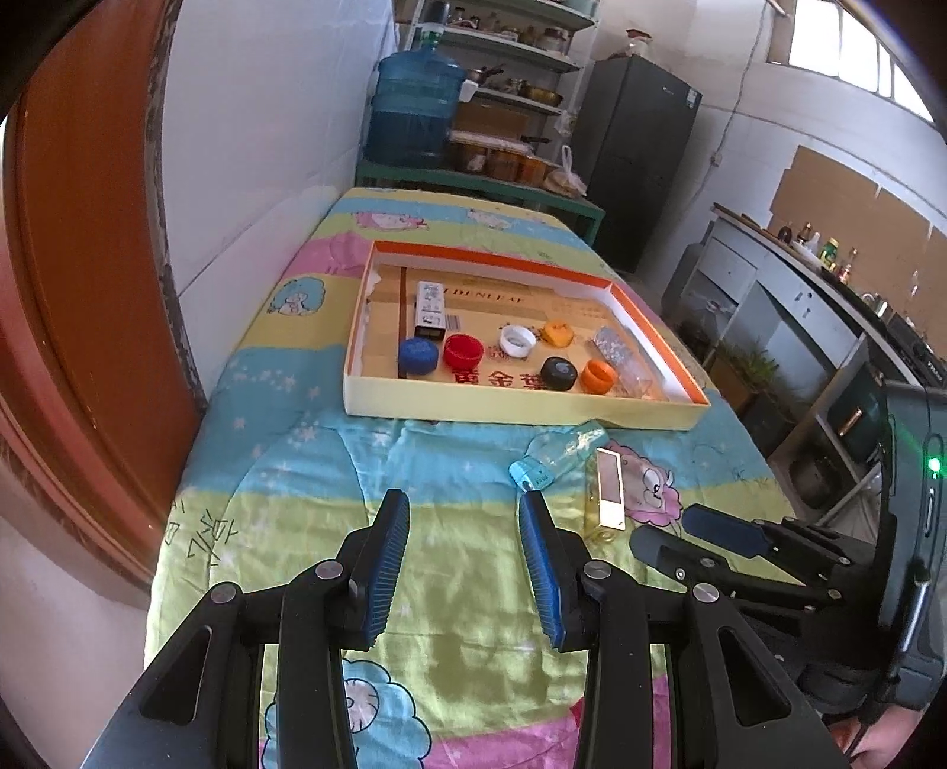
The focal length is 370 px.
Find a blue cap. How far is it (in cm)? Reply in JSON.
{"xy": [419, 354], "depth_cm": 26.4}
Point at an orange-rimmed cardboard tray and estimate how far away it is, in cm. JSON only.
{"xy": [491, 292], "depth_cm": 39.0}
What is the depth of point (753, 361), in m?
1.168
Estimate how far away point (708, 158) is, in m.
1.560
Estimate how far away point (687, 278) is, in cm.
152.5
